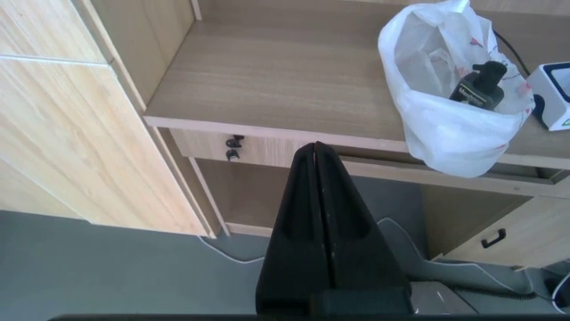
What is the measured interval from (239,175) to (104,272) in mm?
609

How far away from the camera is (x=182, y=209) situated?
0.91 m

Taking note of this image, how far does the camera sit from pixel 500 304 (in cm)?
104.3

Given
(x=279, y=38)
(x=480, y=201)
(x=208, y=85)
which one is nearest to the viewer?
(x=208, y=85)

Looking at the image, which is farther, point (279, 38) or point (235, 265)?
point (235, 265)

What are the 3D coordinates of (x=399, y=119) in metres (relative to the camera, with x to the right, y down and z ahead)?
(0.215, -0.088, 0.563)

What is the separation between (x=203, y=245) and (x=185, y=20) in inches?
31.68

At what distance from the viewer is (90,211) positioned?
1.01m

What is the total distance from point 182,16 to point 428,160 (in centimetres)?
60.1

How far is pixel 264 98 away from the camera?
58.7cm

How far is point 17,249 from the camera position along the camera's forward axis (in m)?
1.16

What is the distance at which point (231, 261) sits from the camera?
3.695 feet

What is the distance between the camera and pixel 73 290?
106.8cm

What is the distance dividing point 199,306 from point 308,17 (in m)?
0.97

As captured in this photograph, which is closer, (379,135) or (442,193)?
(379,135)

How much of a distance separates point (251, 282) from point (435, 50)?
92.0 cm

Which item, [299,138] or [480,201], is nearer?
[299,138]

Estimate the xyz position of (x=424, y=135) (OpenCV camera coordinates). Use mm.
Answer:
(226, -50, 486)

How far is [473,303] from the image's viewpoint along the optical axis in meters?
1.04

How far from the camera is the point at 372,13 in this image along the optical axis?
775mm

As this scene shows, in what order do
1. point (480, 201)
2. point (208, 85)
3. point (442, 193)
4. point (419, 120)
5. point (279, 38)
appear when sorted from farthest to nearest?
point (442, 193)
point (480, 201)
point (279, 38)
point (208, 85)
point (419, 120)

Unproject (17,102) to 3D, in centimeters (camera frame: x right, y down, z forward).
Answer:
(-52.2, -12.3, 58.1)

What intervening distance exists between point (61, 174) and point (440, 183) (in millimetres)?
958
